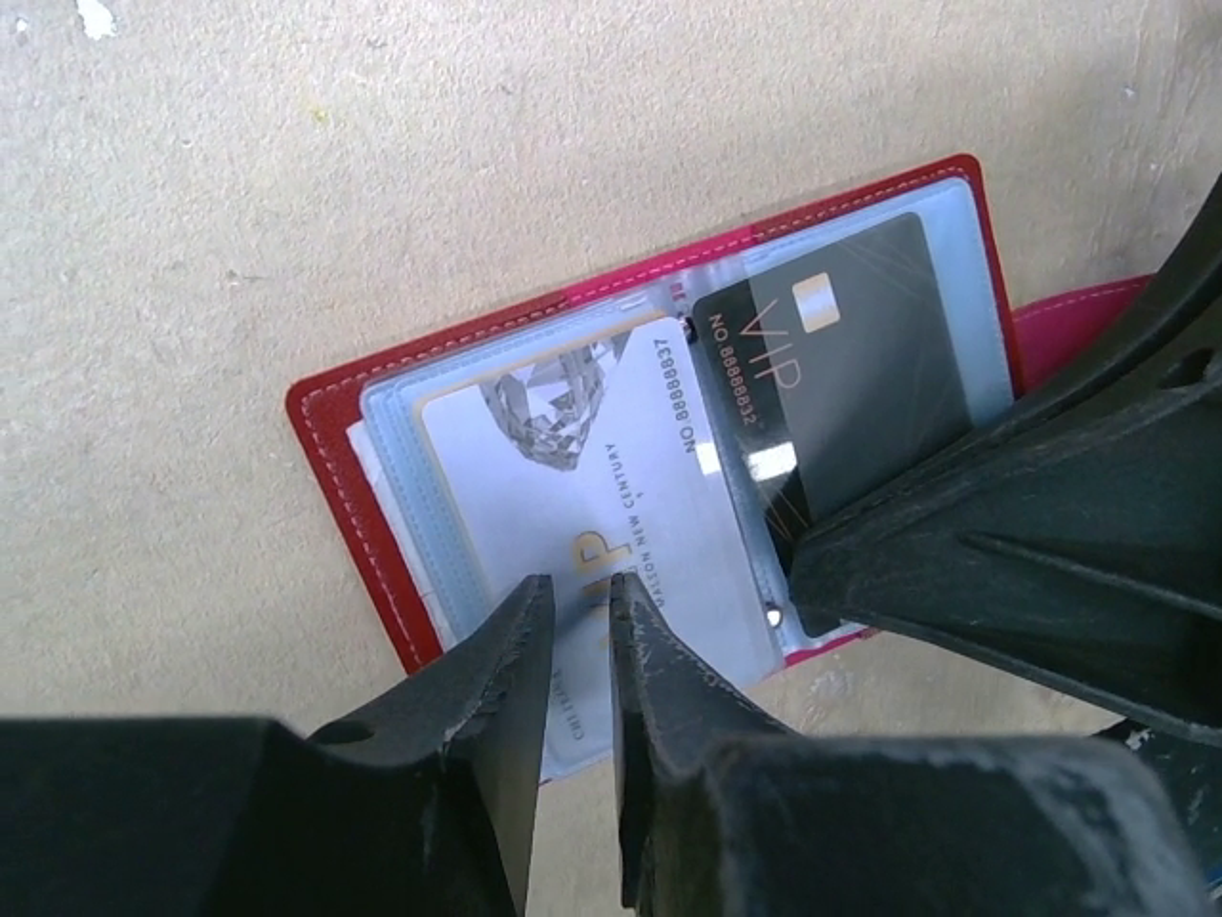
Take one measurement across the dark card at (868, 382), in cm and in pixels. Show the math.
Physical span ≈ 5.3 cm
Edge pixels: (738, 436), (951, 348)
Span in the image = sqrt((951 - 738)^2 + (436 - 348)^2) = 230 px
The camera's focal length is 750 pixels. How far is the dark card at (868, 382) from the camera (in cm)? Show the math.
Distance = focal length * physical span / span in the image = 750 * 5.3 / 230 = 17.3 cm
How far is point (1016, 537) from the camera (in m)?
0.142
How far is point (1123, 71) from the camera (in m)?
0.180
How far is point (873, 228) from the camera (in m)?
0.157
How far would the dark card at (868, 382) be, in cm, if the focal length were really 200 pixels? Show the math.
Distance = focal length * physical span / span in the image = 200 * 5.3 / 230 = 4.6 cm
